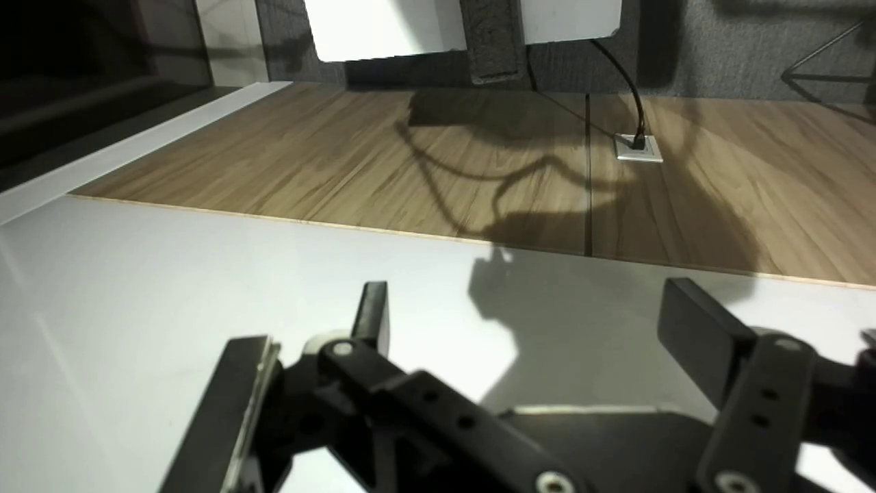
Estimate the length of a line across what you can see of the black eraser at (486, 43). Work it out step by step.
Actual size ≈ 4.8 cm
Edge pixels: (467, 46), (521, 38)
Size in the image = √((521 - 467)² + (46 - 38)²) = 55 px
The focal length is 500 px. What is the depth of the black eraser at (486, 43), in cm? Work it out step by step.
Depth = focal length · actual size / size in the image = 500 · 4.8 / 55 = 43.6 cm
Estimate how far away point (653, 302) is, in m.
0.600
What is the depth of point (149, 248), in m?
0.731
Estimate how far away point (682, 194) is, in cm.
83.8
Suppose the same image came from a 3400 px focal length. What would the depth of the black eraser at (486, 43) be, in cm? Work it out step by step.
Depth = focal length · actual size / size in the image = 3400 · 4.8 / 55 = 296.7 cm
